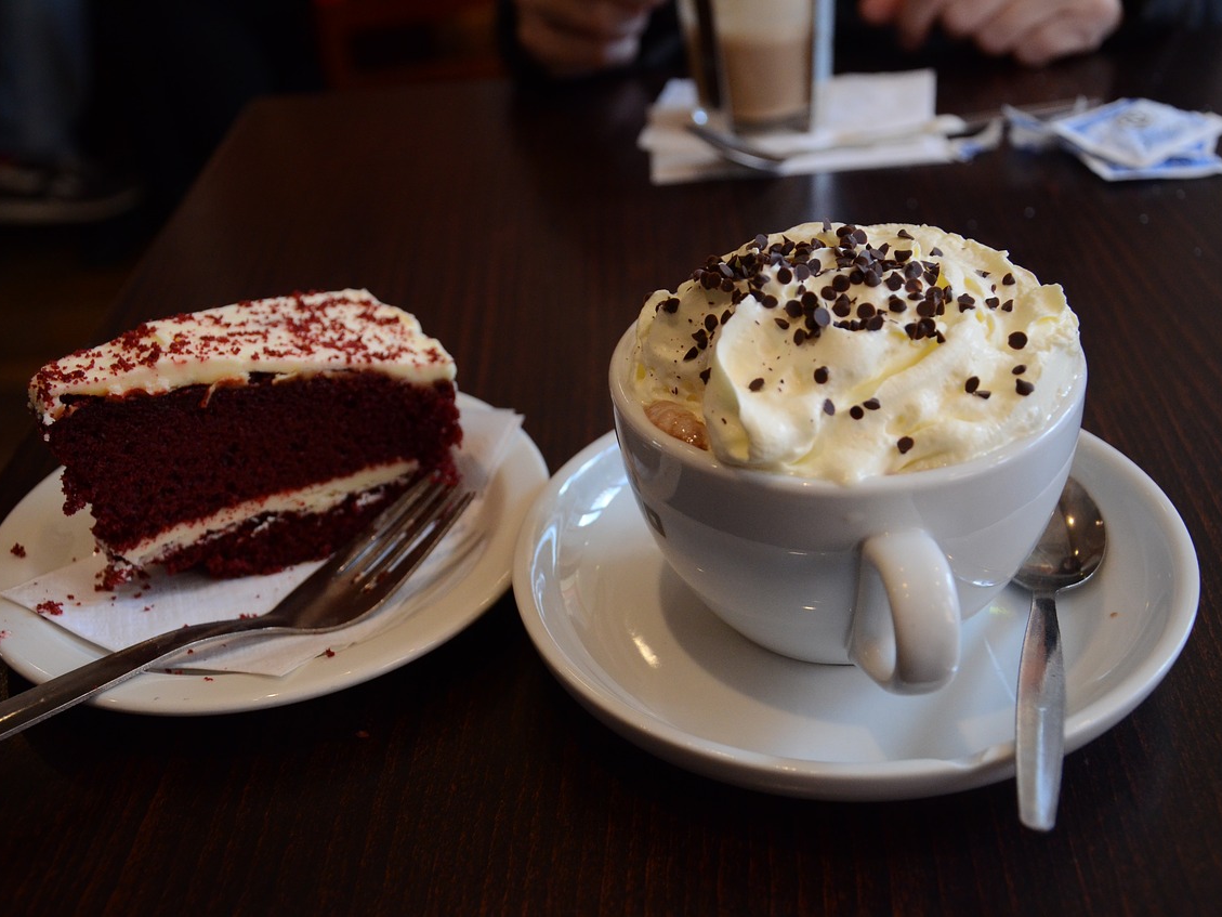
If I'm looking through this camera, how far away is the white coffee cup (cm)? Answer: 33.2 centimetres.
Which has the lower depth value, the surface at [1164, 340] or the metal spoon located at [1046, 650]? Answer: The metal spoon located at [1046, 650].
how far is it the white coffee cup located at [848, 541] to the white ceramic plate located at [824, 704]
In cm, please. Answer: 4.7 centimetres.
How do the white ceramic plate located at [824, 704] and the folded paper napkin located at [260, 593] compare, which is closer to the camera? Answer: The white ceramic plate.
